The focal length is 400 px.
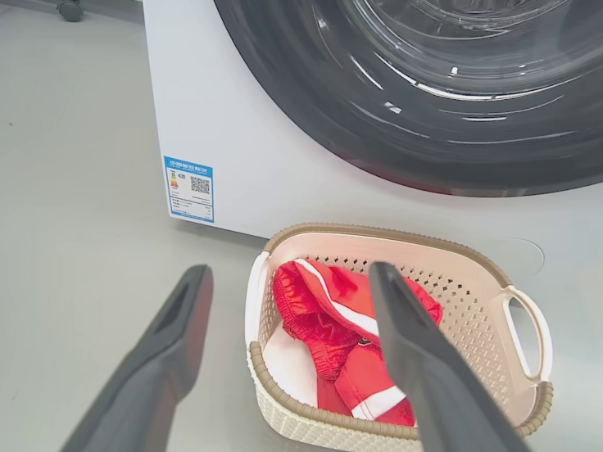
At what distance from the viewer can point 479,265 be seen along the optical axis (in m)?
0.410

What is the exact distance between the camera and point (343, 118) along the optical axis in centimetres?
35.7

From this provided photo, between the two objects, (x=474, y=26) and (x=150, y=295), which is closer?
(x=474, y=26)

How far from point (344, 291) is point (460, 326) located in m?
0.144

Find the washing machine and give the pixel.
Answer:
[219, 123]

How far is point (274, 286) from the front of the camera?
0.403 m

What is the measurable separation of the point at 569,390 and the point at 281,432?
15.38 inches

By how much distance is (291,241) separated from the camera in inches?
15.89

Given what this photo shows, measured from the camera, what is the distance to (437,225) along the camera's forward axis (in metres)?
0.454

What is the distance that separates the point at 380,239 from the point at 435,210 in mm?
77

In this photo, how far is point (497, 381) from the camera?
15.38 inches

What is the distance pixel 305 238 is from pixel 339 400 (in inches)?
6.01

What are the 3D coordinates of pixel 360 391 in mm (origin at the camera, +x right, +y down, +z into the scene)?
(50, 142, 352)

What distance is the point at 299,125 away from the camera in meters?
0.368

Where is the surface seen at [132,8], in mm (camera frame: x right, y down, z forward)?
(-383, -493, 846)

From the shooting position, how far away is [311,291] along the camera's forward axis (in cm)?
38.8

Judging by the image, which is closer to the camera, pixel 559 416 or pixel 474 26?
pixel 474 26
